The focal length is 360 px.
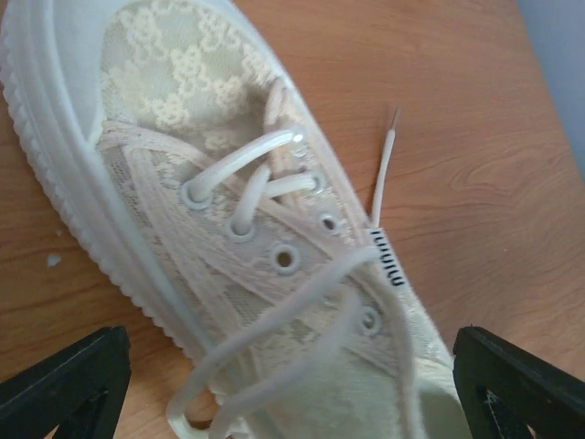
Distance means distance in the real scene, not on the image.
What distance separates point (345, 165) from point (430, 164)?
9.0 cm

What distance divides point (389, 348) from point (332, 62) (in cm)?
18.6

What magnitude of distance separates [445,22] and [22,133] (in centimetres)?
36.5

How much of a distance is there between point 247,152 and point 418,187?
17.2 centimetres

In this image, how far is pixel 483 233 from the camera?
0.28m

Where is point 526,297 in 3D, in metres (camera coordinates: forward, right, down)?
(0.300, 0.202, 0.065)

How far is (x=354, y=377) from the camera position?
98 millimetres

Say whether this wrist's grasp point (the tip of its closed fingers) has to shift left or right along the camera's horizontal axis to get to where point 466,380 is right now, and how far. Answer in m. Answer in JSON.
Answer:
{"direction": "right", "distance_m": 0.044}

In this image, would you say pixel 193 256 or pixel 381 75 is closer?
pixel 193 256

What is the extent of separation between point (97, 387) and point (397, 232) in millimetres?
183

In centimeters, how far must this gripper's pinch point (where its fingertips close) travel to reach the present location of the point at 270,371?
0.9

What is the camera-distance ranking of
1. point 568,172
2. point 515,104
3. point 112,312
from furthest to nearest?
point 568,172 > point 515,104 > point 112,312

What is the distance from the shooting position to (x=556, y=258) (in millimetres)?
354

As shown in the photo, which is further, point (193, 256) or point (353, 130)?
point (353, 130)

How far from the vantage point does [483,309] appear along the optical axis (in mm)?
259

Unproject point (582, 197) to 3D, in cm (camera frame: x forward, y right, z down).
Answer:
(44.5, 36.9, -3.0)

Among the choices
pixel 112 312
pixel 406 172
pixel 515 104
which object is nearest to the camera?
pixel 112 312

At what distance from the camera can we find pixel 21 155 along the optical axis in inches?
4.73

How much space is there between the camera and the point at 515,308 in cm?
28.5

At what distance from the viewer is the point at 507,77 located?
1.307 ft

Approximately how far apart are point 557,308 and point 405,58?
0.869 ft

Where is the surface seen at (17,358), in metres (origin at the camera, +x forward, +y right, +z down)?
(0.107, -0.082, 0.041)

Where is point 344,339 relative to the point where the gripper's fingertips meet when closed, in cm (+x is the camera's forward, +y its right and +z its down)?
(0.3, 1.4, -0.2)

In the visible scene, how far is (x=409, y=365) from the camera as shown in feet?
0.33

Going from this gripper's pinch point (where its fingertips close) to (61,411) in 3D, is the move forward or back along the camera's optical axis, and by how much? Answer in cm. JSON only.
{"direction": "back", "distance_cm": 2.6}

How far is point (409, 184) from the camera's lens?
0.24 metres
